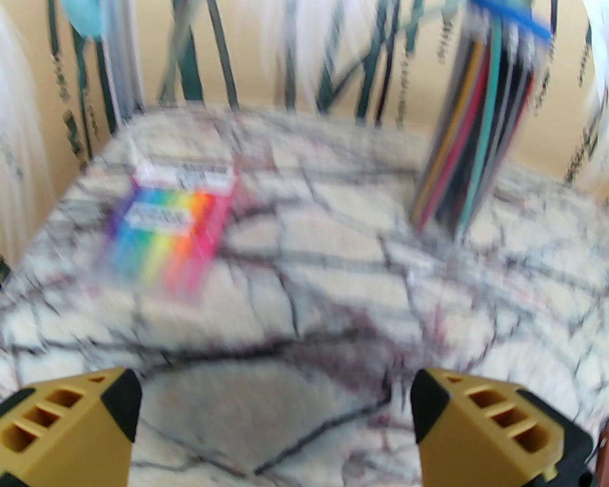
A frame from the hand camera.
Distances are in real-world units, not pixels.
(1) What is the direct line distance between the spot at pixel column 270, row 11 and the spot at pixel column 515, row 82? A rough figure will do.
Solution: Somewhere around 30 centimeters.
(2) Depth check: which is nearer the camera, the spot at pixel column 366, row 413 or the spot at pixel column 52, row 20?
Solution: Closer: the spot at pixel column 366, row 413
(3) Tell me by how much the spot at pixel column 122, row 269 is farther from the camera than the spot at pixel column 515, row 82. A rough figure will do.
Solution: About 7 centimeters.
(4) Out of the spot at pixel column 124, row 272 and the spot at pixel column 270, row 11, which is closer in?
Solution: The nearer one is the spot at pixel column 124, row 272.
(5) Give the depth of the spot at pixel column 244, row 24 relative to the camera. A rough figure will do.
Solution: I'd estimate 34 centimeters.
